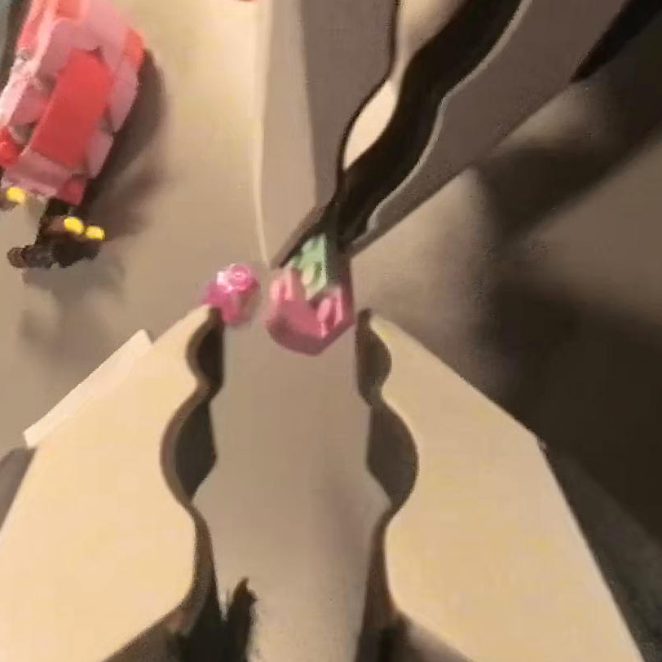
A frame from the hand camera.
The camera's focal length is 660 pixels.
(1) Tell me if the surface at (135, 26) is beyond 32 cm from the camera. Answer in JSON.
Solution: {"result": false}
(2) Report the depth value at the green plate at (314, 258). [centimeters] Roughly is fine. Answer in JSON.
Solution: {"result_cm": 14}
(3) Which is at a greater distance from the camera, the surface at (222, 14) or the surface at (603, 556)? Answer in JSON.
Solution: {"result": "surface at (222, 14)"}
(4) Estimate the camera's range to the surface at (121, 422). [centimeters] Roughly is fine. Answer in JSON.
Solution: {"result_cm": 10}
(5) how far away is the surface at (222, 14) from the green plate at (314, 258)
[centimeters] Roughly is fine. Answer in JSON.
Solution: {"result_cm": 13}
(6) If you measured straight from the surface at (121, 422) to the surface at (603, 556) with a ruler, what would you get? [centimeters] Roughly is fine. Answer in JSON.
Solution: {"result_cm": 7}
